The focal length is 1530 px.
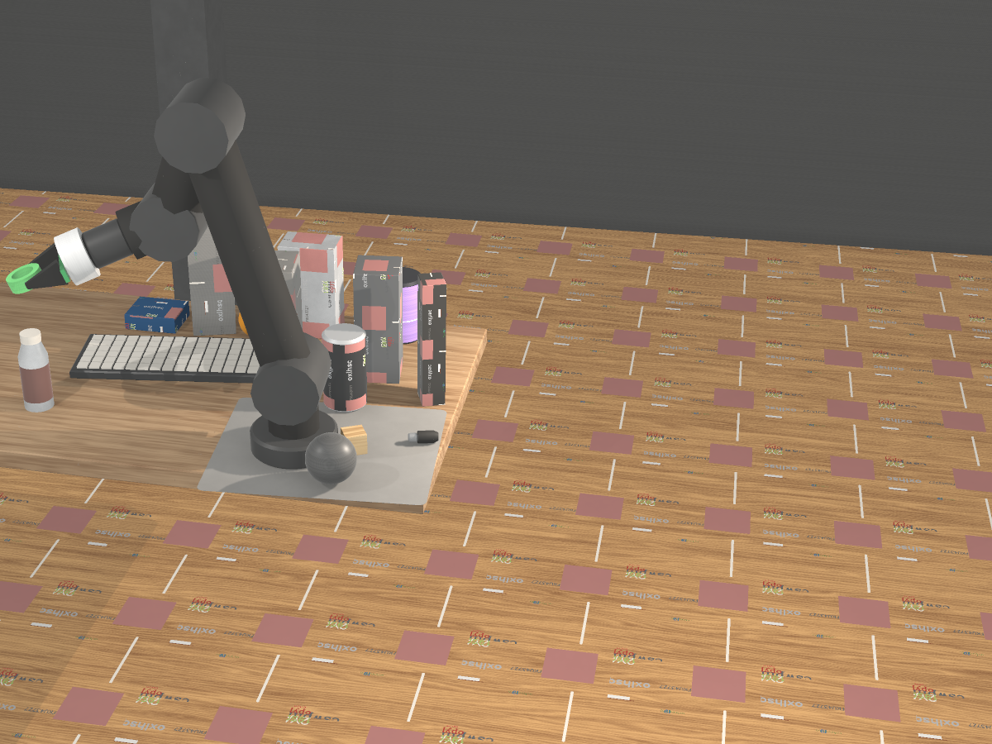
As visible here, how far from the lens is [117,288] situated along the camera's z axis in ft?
15.380

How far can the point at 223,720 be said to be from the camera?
297.5 cm

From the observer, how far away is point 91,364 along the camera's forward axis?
2.399m

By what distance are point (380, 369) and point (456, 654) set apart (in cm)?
97.9

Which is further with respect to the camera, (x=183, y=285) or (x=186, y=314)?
(x=183, y=285)

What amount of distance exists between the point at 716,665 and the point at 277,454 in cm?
135.0

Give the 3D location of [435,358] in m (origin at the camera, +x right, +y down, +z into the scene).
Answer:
(-0.091, -0.021, 2.307)

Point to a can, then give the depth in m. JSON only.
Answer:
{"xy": [345, 368], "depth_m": 2.280}

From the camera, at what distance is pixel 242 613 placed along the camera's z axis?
3274mm

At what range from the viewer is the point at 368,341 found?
237.1cm

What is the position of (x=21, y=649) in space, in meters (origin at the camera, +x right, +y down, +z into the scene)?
(-0.975, 0.569, 3.150)

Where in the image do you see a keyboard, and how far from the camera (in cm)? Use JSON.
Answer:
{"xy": [166, 359], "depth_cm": 242.2}

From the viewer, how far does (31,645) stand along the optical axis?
10.378 feet

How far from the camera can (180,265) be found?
11.331 ft

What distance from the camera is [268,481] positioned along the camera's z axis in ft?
7.034

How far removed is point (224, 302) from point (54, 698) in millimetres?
1003

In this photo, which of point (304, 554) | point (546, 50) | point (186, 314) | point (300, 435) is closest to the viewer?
point (300, 435)

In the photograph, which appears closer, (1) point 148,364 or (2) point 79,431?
(2) point 79,431

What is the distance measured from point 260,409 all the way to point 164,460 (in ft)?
0.552
